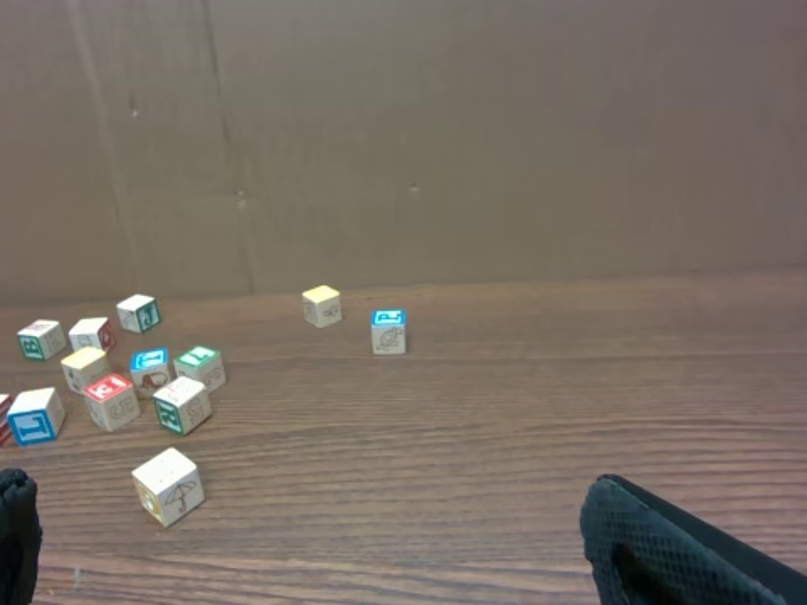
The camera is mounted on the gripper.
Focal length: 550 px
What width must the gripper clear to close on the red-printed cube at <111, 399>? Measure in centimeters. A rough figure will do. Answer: 4 cm or so.
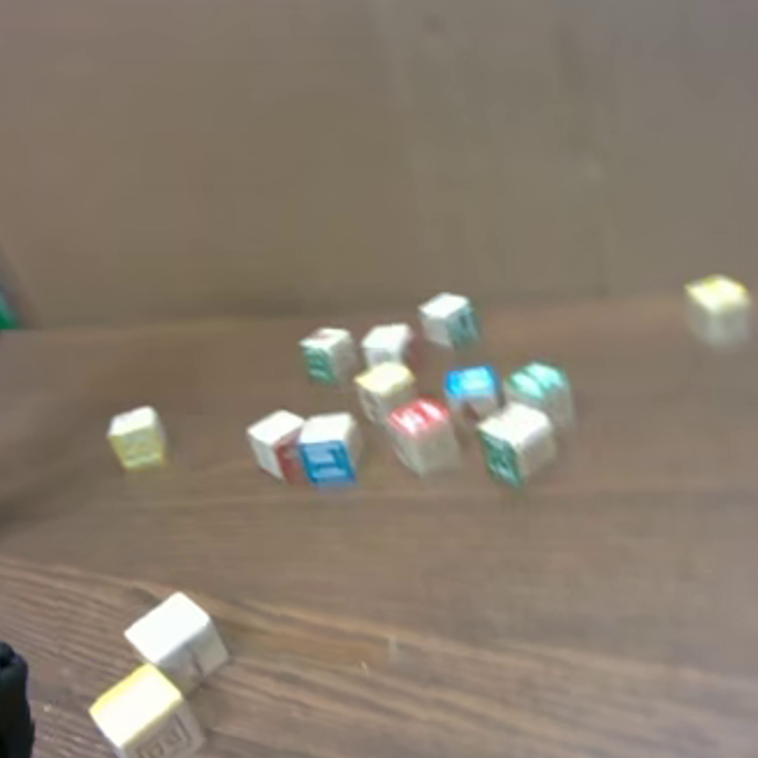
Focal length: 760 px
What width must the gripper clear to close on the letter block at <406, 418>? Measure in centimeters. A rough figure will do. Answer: 4 cm or so.
